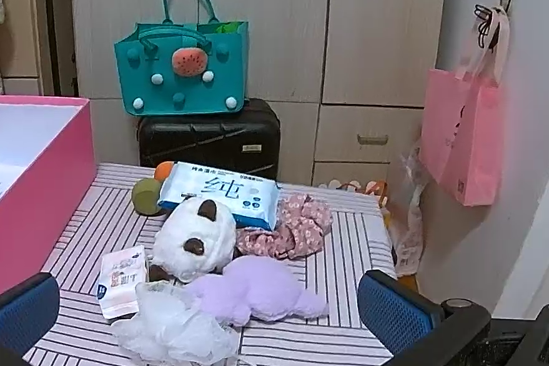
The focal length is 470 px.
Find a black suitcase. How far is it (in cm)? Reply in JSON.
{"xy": [243, 142], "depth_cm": 111.8}
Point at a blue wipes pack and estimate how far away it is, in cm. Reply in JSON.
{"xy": [250, 196], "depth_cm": 49.7}
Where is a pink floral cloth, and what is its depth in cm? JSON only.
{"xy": [301, 218], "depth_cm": 47.3}
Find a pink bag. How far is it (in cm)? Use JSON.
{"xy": [464, 114], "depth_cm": 91.3}
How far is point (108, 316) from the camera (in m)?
0.372
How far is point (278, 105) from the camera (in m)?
1.306
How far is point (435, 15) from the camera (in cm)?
114.8
